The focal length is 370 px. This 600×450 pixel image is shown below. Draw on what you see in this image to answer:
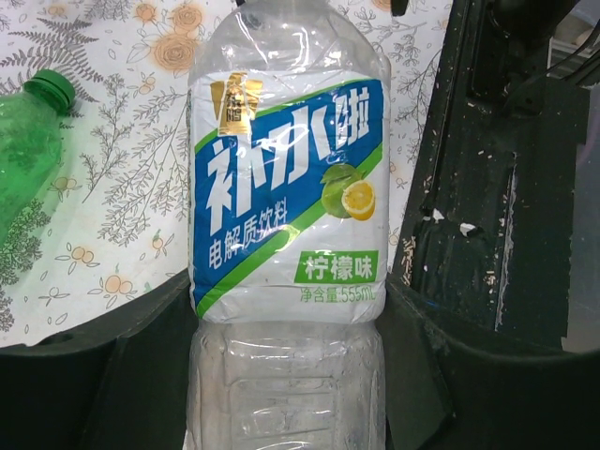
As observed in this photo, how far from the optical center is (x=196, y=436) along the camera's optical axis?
10.7 cm

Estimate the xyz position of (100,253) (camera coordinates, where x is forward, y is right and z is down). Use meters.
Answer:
(0.274, -0.144, 0.019)

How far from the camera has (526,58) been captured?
1.149 feet

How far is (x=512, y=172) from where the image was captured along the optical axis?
32.1cm

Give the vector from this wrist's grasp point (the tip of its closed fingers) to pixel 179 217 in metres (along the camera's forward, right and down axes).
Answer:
(0.138, -0.087, -0.027)

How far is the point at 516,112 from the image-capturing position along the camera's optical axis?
340mm

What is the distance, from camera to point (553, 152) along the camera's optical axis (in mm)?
329

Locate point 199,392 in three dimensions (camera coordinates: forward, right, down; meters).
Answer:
(0.105, -0.027, 0.047)

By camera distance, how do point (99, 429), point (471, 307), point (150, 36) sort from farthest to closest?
point (150, 36) → point (471, 307) → point (99, 429)

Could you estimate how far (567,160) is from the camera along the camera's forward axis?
327mm

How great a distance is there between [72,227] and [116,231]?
0.110 feet

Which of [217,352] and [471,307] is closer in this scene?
[217,352]

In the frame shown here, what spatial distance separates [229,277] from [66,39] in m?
0.349

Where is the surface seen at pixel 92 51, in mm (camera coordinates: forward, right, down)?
(327, -180, -159)

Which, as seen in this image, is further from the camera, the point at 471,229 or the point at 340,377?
the point at 471,229

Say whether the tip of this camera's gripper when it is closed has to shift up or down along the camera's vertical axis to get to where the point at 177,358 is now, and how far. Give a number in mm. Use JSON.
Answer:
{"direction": "down", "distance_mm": 19}

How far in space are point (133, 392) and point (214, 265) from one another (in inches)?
1.42

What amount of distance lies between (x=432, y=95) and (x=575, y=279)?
19.9cm

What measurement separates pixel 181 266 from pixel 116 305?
5.3cm

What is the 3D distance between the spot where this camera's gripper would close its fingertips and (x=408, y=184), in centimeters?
19.6

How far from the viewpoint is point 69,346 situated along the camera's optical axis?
0.219 feet

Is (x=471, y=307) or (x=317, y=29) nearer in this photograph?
(x=317, y=29)

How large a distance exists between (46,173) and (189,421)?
0.241 meters

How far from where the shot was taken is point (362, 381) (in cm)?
10.3

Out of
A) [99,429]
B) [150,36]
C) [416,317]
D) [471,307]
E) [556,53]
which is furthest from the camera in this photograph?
[556,53]

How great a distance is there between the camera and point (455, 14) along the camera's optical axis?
373 mm

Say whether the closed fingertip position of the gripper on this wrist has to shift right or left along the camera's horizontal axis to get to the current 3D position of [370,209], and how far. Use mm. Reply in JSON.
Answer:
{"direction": "right", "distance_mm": 23}
